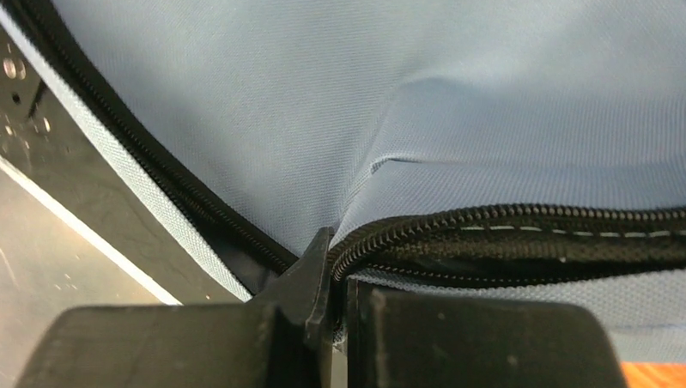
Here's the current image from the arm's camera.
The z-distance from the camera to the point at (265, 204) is 0.20 m.
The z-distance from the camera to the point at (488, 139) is 0.14 m.
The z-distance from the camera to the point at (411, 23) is 0.16 m.
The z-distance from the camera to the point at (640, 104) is 0.14 m.
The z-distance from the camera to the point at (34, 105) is 0.23 m.
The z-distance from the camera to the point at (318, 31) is 0.17 m.
